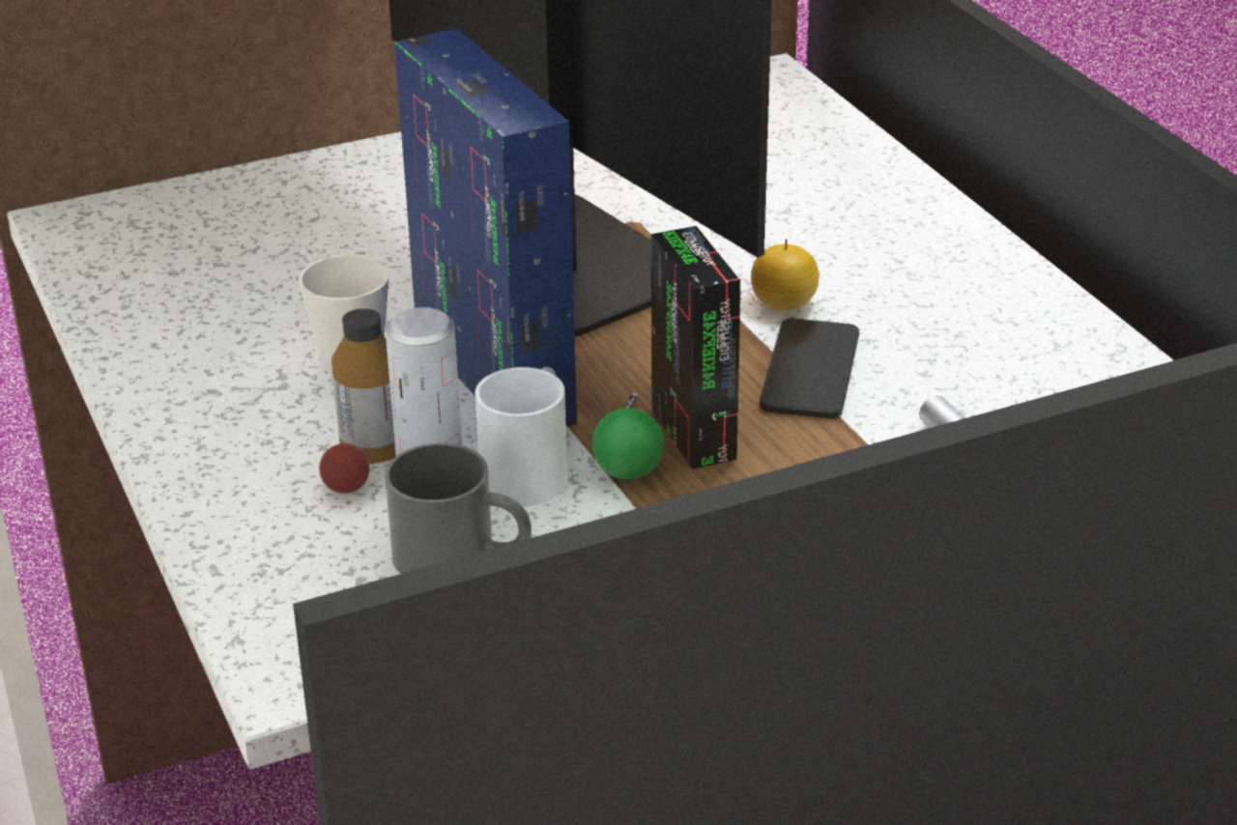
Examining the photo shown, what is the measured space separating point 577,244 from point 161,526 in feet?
1.72

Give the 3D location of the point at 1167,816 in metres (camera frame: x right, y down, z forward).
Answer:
(0.384, 0.283, 1.506)

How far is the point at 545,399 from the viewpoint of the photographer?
5.573 feet

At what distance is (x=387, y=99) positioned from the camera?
86.99 inches

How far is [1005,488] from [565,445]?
0.50 m

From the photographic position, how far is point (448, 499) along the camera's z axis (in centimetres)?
156.0

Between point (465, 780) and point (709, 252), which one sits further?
point (709, 252)

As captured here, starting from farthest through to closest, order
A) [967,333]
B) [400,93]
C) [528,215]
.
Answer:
[967,333], [400,93], [528,215]

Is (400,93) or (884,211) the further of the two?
(884,211)

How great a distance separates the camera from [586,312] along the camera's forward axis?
1906mm

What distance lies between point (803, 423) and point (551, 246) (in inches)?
10.46

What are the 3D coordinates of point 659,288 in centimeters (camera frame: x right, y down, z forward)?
(3.3, -9.8, 170.6)

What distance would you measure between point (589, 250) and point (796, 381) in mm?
286

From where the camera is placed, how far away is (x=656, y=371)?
5.764 feet

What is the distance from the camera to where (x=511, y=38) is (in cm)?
187.2

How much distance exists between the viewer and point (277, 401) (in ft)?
5.94

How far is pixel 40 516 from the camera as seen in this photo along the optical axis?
2955mm
